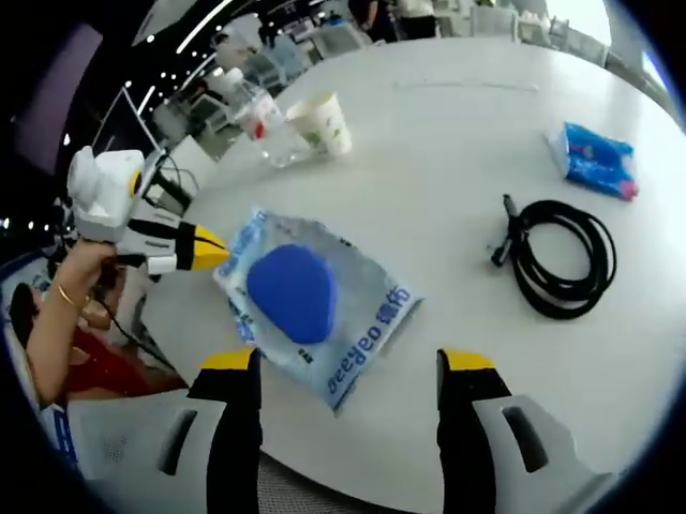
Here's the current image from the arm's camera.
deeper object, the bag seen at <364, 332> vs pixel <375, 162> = pixel <375, 162>
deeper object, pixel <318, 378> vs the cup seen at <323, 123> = the cup seen at <323, 123>
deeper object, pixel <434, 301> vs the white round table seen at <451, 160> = the white round table seen at <451, 160>
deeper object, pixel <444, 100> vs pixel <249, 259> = pixel <444, 100>
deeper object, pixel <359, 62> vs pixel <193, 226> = pixel <359, 62>
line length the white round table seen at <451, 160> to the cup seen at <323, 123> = 0.150 m
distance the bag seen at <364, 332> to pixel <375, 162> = 0.190 m
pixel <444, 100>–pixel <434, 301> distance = 0.311 m
